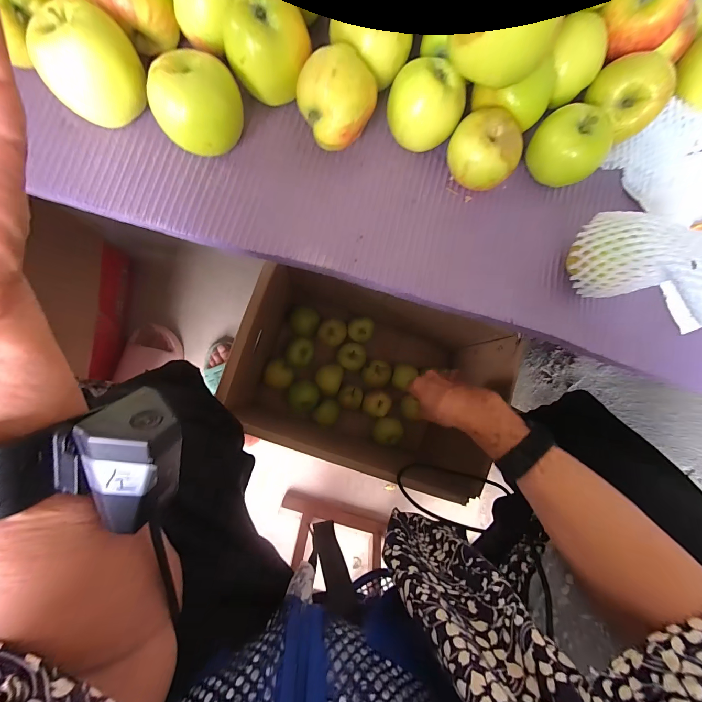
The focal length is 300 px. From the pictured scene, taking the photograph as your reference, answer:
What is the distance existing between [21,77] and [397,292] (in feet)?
1.10

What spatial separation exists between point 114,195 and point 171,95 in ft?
0.31

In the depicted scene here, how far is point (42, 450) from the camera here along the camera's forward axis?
12.6 cm

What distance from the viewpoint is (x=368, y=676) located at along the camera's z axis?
7.89 inches

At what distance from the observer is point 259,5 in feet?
0.71

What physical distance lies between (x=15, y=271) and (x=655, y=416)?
0.62 metres

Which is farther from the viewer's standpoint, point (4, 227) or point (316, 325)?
point (316, 325)

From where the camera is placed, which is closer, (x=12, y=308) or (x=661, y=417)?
(x=12, y=308)

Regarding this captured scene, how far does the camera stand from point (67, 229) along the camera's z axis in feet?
1.41

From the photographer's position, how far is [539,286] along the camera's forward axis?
0.950 ft

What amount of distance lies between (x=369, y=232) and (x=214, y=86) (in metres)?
0.15

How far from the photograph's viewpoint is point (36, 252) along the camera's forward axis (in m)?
0.39

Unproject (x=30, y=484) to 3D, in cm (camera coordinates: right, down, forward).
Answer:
(-13.4, 5.6, 12.7)

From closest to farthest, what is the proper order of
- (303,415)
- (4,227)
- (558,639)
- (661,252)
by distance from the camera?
(4,227)
(661,252)
(558,639)
(303,415)

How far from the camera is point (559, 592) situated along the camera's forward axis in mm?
283

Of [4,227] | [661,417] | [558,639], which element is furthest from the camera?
[661,417]

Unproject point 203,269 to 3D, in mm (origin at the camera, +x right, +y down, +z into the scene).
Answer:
(-339, -188, 695)

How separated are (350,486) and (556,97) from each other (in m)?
0.71

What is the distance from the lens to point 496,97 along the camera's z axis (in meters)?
0.26

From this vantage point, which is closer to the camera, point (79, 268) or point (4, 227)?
point (4, 227)

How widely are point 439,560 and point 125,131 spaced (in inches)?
18.43

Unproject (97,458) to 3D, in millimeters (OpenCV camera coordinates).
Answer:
(-104, 44, 124)

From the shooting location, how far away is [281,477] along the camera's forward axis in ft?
2.34
